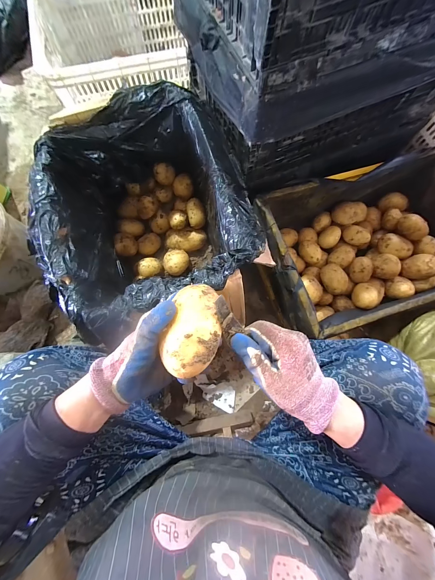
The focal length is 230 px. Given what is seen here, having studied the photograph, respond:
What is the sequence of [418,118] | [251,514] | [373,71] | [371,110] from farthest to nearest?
1. [418,118]
2. [371,110]
3. [373,71]
4. [251,514]

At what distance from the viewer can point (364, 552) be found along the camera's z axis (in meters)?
0.570

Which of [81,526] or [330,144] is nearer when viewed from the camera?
[81,526]

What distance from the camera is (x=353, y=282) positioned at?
0.700 m

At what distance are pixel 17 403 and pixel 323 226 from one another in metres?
0.836

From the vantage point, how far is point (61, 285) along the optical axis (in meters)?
0.408

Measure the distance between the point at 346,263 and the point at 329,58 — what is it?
48.0 cm

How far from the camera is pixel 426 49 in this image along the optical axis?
0.438m

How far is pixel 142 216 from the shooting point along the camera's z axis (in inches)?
29.05

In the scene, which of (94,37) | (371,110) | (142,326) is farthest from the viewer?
(94,37)

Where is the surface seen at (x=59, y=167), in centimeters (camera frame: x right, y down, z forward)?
(-36.0, -27.8, 51.6)

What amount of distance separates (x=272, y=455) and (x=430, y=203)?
3.035 feet

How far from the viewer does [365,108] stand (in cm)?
54.0

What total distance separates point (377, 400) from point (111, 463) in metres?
0.350

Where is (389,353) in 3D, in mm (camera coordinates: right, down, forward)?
(219, 81, 289)

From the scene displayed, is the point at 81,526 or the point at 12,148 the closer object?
the point at 81,526

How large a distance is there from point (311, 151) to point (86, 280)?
62.7 centimetres

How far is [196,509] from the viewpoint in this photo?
0.257m

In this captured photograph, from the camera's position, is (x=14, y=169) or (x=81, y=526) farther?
(x=14, y=169)

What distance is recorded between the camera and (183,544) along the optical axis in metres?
0.222

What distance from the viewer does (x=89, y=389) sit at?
0.240 m

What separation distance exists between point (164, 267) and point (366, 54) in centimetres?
64.4

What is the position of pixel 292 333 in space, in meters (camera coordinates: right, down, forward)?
(0.083, 0.049, 0.251)
